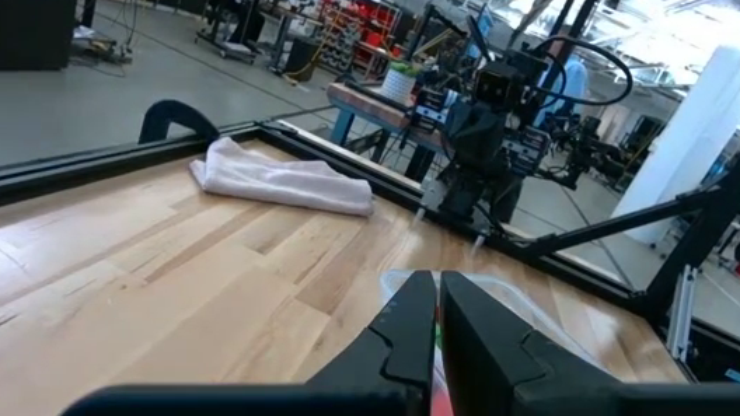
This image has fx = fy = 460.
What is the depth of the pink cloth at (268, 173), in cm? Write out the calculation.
Real size ≈ 24.2 cm
Opposite edges: (193, 161), (370, 190)
Size in the image = √((370 − 193)² + (190 − 161)²) = 179 px
Depth = focal length × real size ÷ size in the image = 460 × 24.2 ÷ 179 = 62.2 cm
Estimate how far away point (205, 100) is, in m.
3.807
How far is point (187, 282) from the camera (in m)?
0.377
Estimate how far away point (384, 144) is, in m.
2.652
